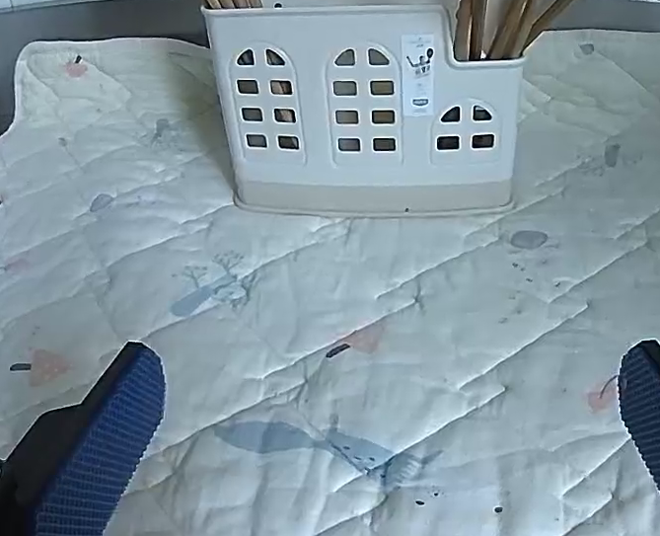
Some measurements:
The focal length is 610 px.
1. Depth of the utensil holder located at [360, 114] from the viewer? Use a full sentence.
The distance between the camera and the utensil holder located at [360, 114] comes out to 35.9 centimeters.
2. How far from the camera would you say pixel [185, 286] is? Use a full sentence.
From the viewpoint of this photo, pixel [185, 286] is 36.0 centimeters away.
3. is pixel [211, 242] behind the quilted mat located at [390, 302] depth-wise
Yes
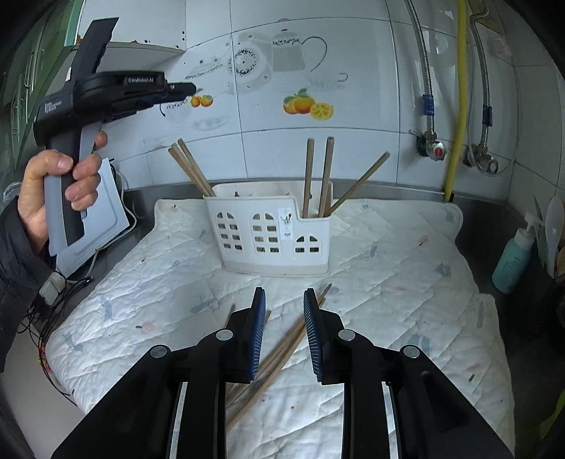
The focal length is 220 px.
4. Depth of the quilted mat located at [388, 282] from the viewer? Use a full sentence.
The distance between the camera and the quilted mat located at [388, 282] comes out to 32.1 centimeters.
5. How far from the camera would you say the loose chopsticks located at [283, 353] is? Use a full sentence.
From the viewpoint of this photo, the loose chopsticks located at [283, 353] are 23.9 centimeters away.
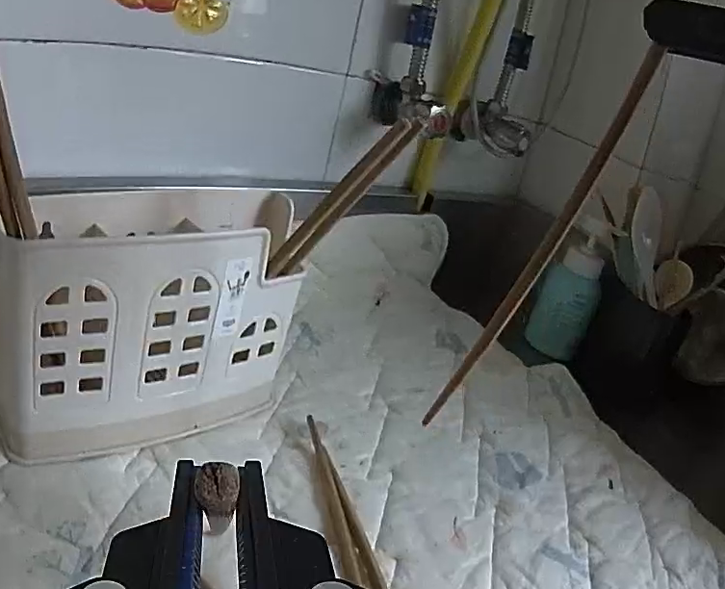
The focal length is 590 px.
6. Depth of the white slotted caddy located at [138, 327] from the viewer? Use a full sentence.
The distance between the camera and the white slotted caddy located at [138, 327] comes out to 30.1 centimeters.
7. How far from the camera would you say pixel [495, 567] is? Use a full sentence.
From the viewpoint of this photo, pixel [495, 567] is 33.6 centimeters away.
